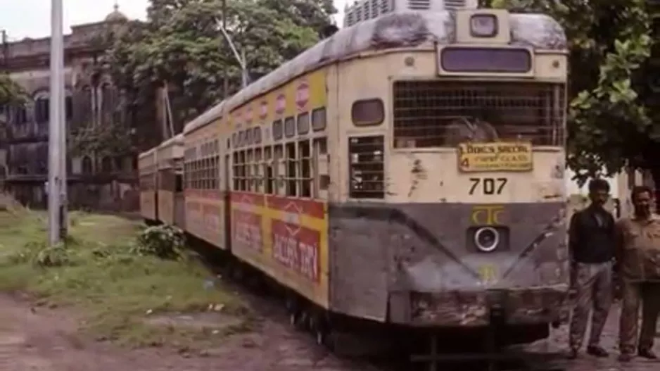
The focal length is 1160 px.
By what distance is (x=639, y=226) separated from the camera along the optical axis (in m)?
9.66

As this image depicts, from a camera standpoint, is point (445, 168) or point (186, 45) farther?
point (186, 45)

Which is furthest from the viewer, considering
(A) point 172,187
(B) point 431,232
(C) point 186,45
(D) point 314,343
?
(C) point 186,45

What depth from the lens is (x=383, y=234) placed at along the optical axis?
342 inches

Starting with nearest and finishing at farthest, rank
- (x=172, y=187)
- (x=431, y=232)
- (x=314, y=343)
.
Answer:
1. (x=431, y=232)
2. (x=314, y=343)
3. (x=172, y=187)

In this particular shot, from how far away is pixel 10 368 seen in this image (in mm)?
10203

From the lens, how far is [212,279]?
17.5 meters

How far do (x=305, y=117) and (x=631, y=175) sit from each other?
9.99m

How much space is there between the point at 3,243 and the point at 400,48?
19.7 metres

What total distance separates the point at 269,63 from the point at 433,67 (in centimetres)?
3279

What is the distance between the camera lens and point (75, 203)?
56.6m

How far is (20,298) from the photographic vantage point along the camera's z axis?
643 inches

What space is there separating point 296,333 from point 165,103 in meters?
33.2

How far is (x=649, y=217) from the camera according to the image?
9695 millimetres

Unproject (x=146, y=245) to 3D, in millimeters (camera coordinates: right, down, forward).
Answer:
(-3291, 1074, 20766)

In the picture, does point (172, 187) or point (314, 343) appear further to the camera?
point (172, 187)

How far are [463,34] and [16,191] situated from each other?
5377 cm

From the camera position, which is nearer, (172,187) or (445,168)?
(445,168)

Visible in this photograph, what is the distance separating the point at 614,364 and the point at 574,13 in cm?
554

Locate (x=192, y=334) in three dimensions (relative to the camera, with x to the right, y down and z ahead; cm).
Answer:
(-141, 153, 1188)

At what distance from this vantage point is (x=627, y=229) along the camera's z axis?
31.8 ft

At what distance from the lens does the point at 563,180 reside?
9039 millimetres

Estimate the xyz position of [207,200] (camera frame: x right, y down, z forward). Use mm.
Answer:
(-1872, 227, 17734)
